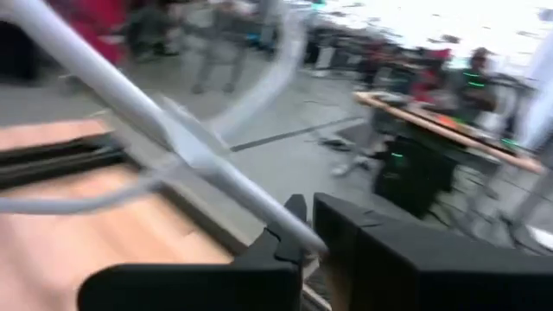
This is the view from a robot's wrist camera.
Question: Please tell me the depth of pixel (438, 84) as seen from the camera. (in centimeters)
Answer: Roughly 240.5 cm from the viewpoint.

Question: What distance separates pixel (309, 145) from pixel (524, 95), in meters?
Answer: It's about 1.808 m.

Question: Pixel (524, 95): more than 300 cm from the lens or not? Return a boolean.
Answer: false

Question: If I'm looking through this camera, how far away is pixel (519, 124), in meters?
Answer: 2.016 m, roughly.

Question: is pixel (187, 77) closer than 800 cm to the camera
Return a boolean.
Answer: true

